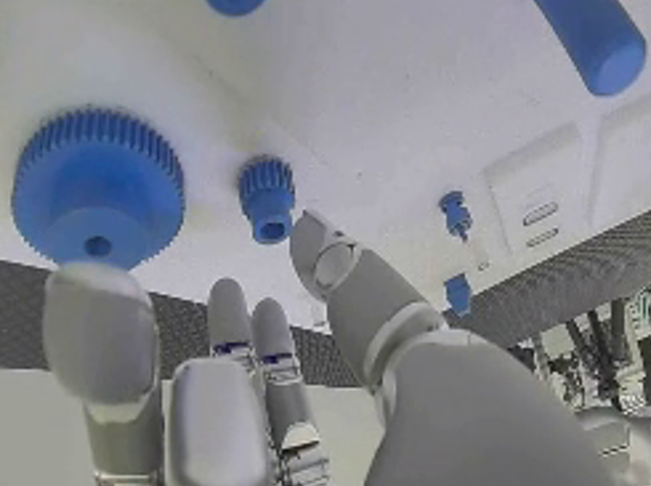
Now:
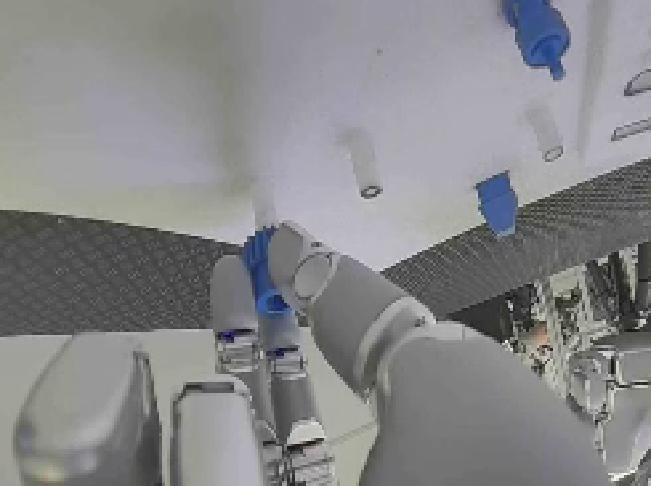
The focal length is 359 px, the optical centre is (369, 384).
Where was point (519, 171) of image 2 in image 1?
[472, 272]
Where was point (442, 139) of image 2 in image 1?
[416, 264]
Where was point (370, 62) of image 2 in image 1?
[374, 237]
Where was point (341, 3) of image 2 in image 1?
[360, 218]
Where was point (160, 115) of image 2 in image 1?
[271, 263]
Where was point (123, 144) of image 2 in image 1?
[249, 274]
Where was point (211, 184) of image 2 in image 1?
[287, 294]
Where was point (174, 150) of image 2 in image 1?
[273, 277]
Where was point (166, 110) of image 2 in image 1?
[274, 261]
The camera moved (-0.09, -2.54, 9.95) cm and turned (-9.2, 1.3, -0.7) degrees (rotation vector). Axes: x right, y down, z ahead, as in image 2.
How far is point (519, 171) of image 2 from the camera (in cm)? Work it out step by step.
In image 1: (472, 272)
Lens distortion: too large to triangulate
Estimated depth ~ 17.1 cm
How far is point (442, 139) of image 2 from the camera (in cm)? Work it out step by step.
In image 1: (416, 264)
Lens distortion: too large to triangulate
Estimated depth ~ 13.1 cm
